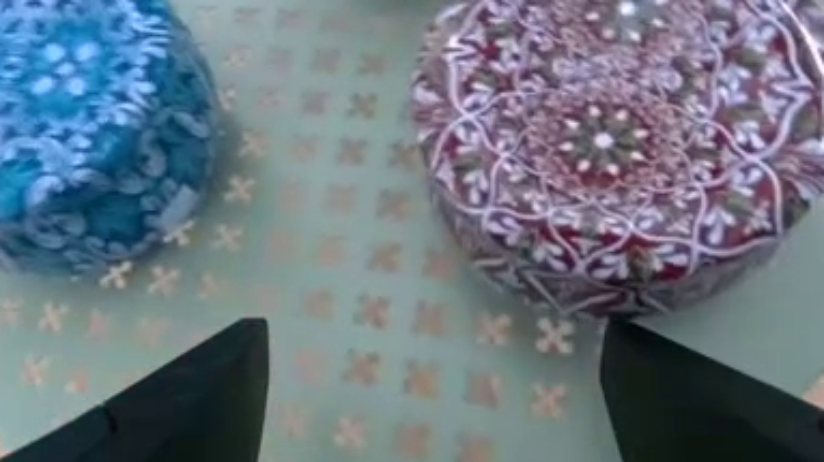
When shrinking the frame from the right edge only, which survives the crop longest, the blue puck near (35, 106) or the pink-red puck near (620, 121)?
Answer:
The blue puck.
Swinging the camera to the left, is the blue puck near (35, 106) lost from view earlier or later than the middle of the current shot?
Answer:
Later.
